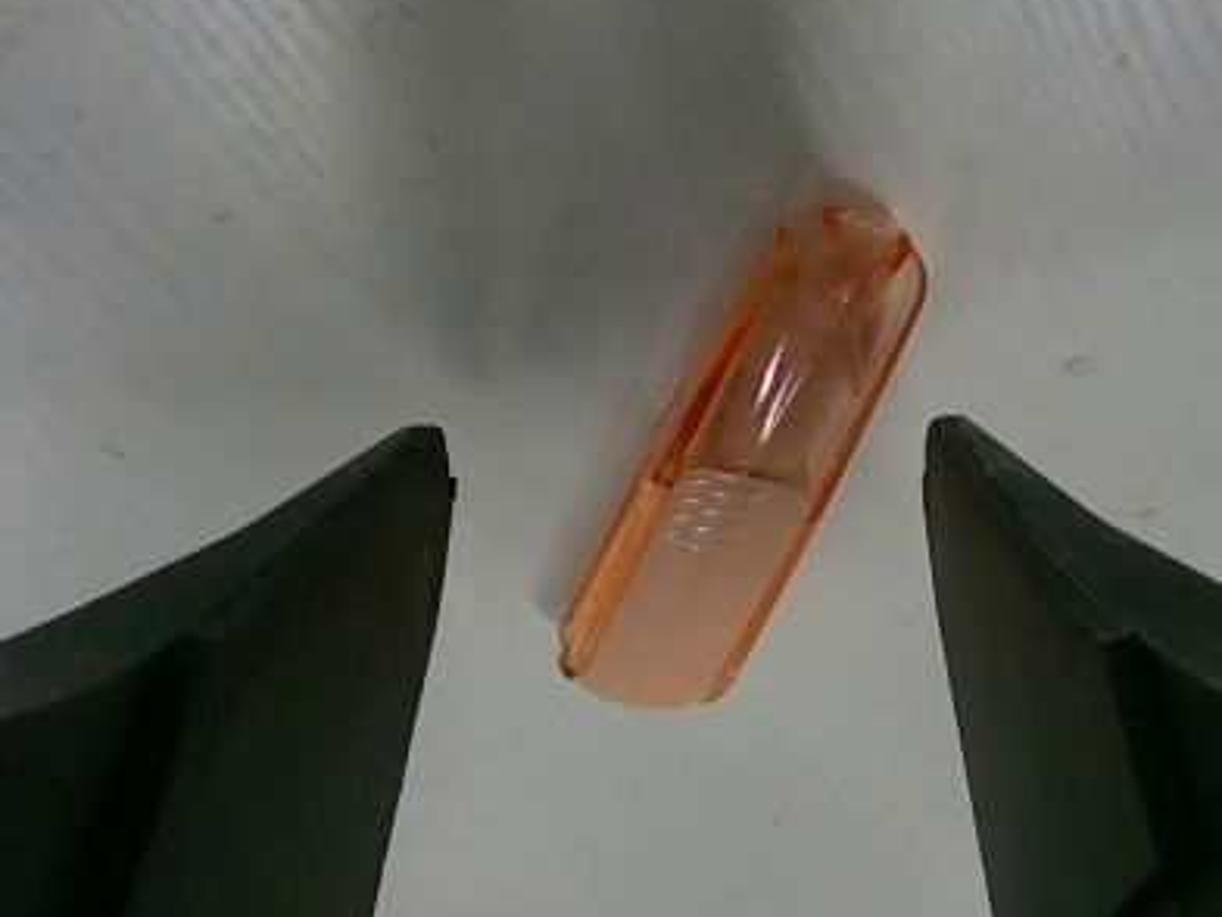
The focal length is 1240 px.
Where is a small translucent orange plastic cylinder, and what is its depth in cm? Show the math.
Location: (718, 513)
Edge pixels: (668, 413), (828, 497)
Span in pixels = √((828 - 668)² + (497 - 413)²) = 181 px
True span ≈ 2.5 cm
Depth = focal length × true span / span in pixels = 1240 × 2.5 / 181 = 17.1 cm
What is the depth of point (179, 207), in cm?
14.4
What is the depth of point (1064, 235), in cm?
15.5
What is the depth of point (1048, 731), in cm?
9.2
